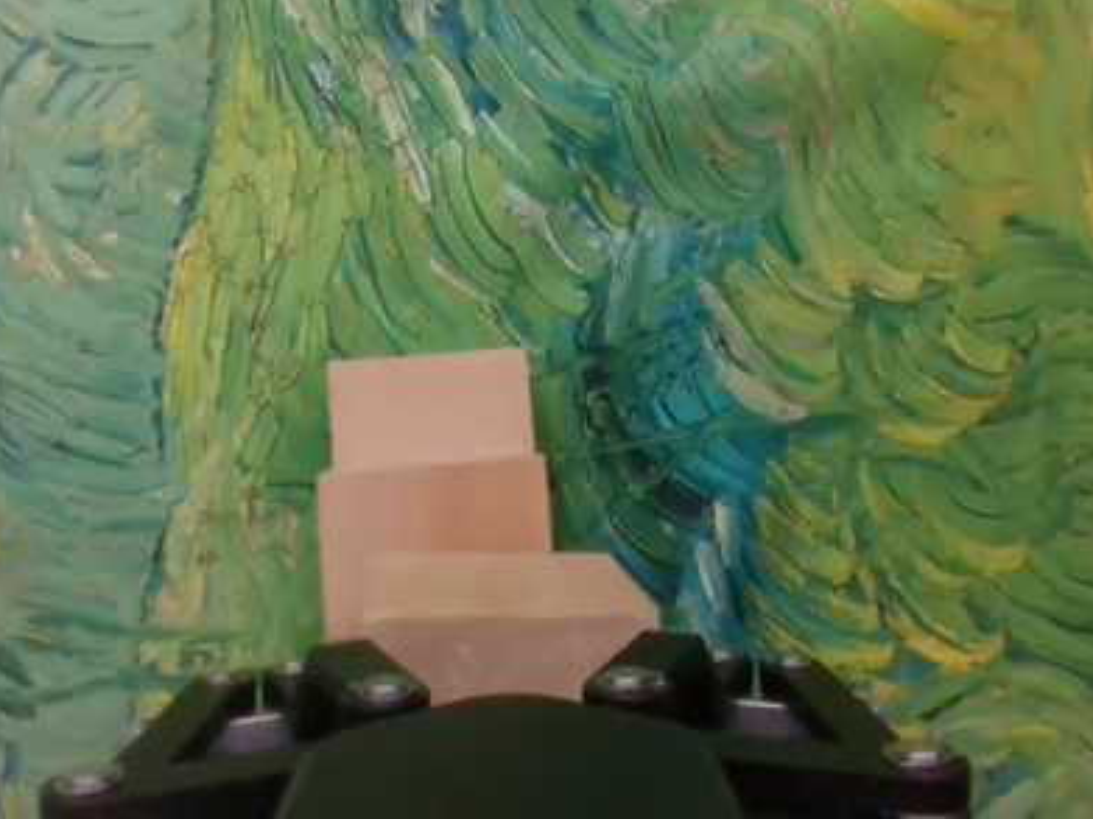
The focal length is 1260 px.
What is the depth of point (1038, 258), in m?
0.459
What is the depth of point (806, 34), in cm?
45.6
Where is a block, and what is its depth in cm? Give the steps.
Location: (437, 507)
Endpoints: (322, 555), (548, 536)
Apparent size = √((548 − 322)² + (555 − 536)²) = 227 px
Real size ≈ 5.6 cm
Depth = focal length × real size / apparent size = 1260 × 5.6 / 227 = 31.1 cm
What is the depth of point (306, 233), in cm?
43.5
